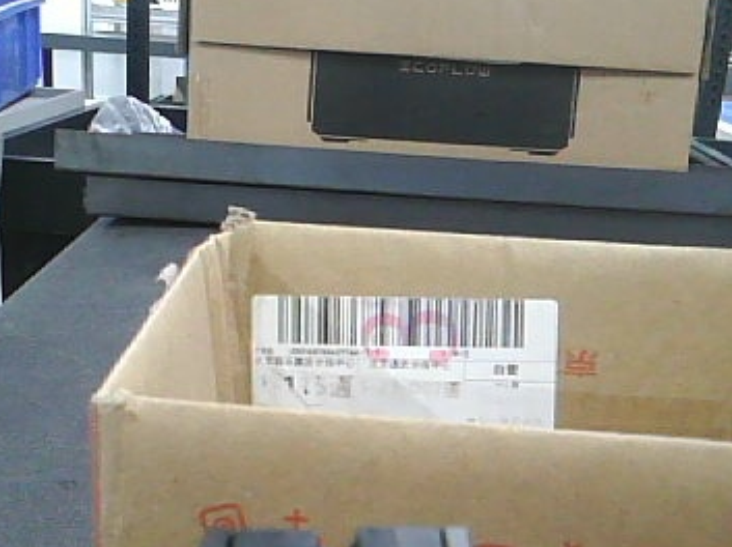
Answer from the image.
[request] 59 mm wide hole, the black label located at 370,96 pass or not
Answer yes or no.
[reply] No
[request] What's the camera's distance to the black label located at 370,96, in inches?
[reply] Approximately 37.8 in.
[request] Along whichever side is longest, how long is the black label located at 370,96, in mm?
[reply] I make the black label located at 370,96 about 249 mm.
